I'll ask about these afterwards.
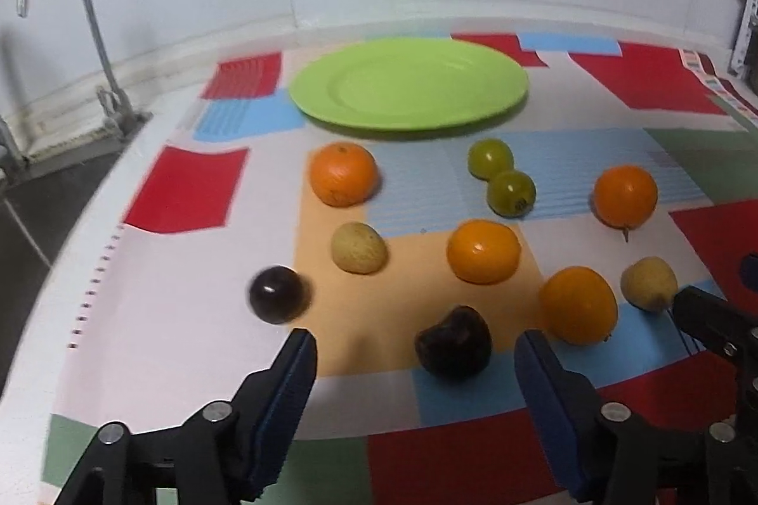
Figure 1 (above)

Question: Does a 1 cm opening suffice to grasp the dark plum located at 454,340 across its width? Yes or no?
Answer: No.

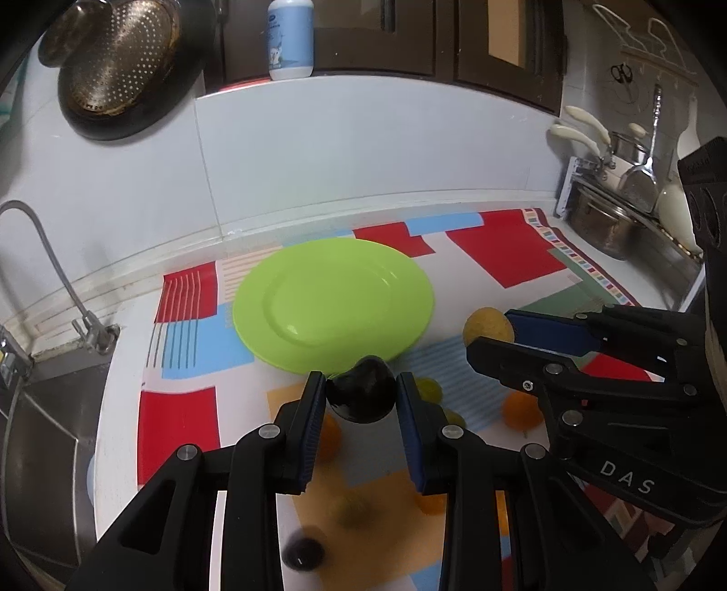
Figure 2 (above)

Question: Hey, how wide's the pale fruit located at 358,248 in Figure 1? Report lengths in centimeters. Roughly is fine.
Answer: About 3 cm.

